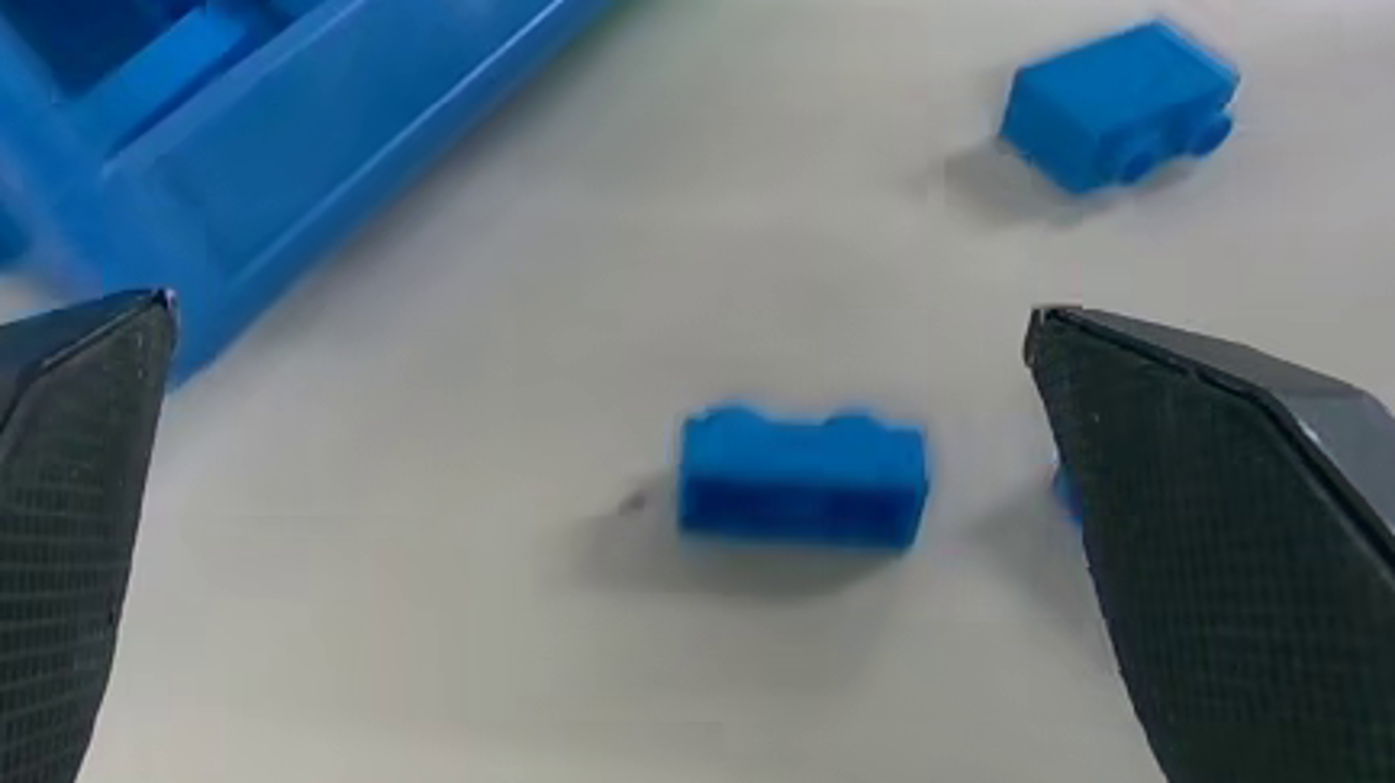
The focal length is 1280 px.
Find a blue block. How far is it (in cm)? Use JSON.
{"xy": [1129, 104], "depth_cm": 21.0}
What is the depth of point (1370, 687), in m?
0.06
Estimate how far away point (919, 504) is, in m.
0.16
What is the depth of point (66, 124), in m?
0.16
